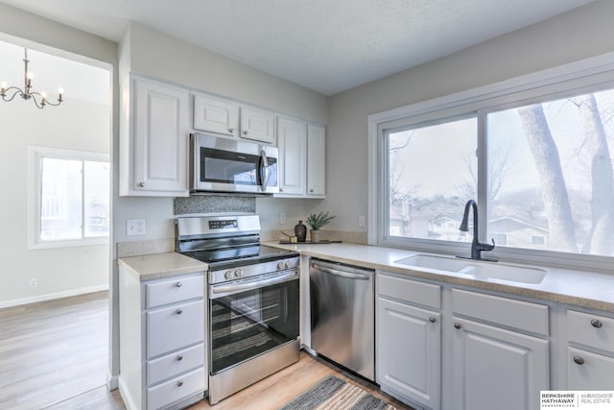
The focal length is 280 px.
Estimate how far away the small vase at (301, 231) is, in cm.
286.1
